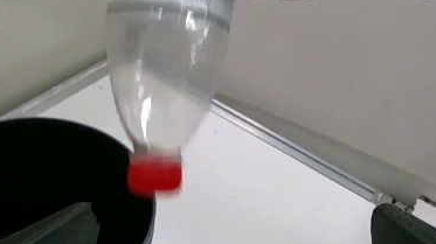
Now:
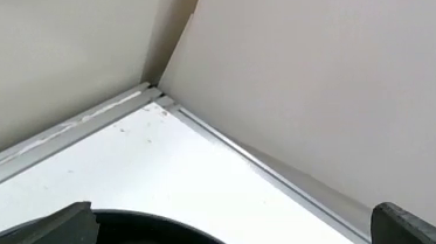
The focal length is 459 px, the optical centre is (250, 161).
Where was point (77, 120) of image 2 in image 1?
[65, 84]
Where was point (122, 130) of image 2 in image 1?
[100, 87]
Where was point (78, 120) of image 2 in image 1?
[66, 84]
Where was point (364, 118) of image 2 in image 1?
[292, 56]
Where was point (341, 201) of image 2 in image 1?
[289, 128]
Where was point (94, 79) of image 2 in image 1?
[75, 51]
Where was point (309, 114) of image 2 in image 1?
[251, 59]
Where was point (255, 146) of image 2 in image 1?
[216, 91]
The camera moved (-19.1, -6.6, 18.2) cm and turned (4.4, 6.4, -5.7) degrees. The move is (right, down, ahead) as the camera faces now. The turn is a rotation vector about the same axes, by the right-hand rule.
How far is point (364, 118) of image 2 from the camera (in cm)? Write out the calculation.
Same point in image 1: (292, 56)
Lens distortion: small
With the camera's turn undone = (292, 56) rotated by (-4.4, -6.4, 5.7) degrees = (249, 95)
Parallax in x = 249 - 364 = -115 px
Pixels from centre = 249 - 250 = -1 px
Depth = (focal length * move right - pixels from centre * move ahead) / parallax = (459 * (-19.1) - (-1) * 18.2) / (-115) = (-8766.9 - (-18.2)) / (-115) = -8748.7 / (-115) = 76.1 cm
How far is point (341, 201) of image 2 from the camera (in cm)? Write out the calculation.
Same point in image 1: (289, 128)
Lens distortion: small
With the camera's turn undone = (289, 128) rotated by (-4.4, -6.4, 5.7) degrees = (239, 165)
Parallax in x = 239 - 341 = -102 px
Pixels from centre = 239 - 250 = -11 px
Depth = (focal length * move right - pixels from centre * move ahead) / parallax = (459 * (-19.1) - (-11) * 18.2) / (-102) = (-8766.9 - (-200.2)) / (-102) = -8566.7 / (-102) = 84.0 cm
